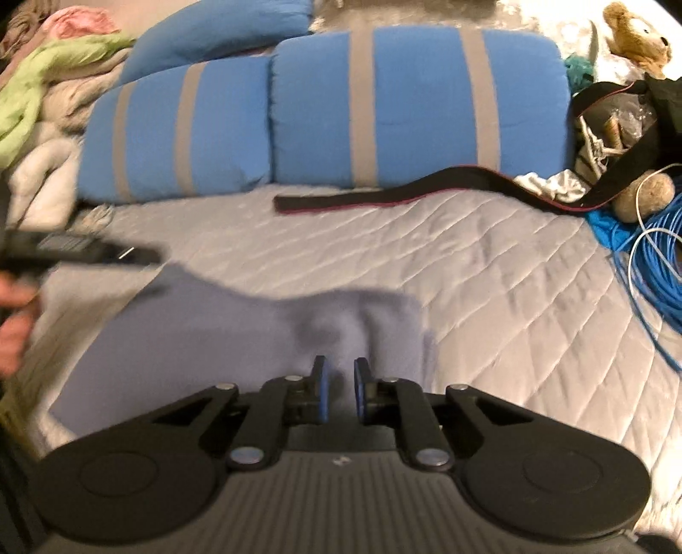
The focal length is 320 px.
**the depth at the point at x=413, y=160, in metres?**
0.501

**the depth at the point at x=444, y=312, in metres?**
0.280

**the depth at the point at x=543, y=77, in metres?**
0.380

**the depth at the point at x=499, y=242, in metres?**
0.361

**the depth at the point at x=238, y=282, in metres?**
0.365

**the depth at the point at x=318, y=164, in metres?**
0.553

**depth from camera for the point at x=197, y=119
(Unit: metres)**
0.553

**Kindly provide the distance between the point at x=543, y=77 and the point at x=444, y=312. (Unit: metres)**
0.493

